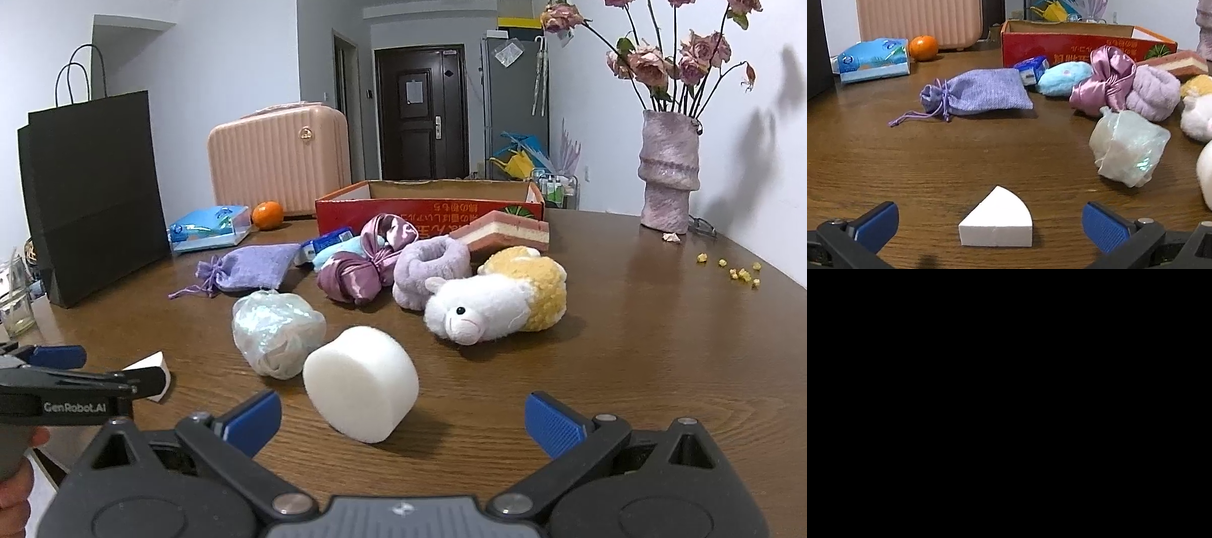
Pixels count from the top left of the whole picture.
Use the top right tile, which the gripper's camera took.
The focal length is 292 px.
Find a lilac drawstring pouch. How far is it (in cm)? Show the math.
Location: (975, 96)
Edge pixels: (956, 75), (961, 116)
Size in pixels = sqrt((961 - 956)^2 + (116 - 75)^2) = 41 px
Physical size: about 5.0 cm
Distance = focal length * physical size / size in pixels = 292 * 5.0 / 41 = 35.6 cm
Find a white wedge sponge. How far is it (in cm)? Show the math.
Location: (996, 221)
Edge pixels: (966, 216), (1030, 216)
Size in pixels = 1030 - 966 = 64 px
Physical size: about 3.8 cm
Distance = focal length * physical size / size in pixels = 292 * 3.8 / 64 = 17.3 cm
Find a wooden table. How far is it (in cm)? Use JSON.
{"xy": [844, 153], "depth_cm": 28.0}
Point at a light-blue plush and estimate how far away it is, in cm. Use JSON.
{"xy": [1064, 76], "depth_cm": 36.5}
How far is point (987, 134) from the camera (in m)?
0.305
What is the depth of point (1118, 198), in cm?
20.5
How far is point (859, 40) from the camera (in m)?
2.703
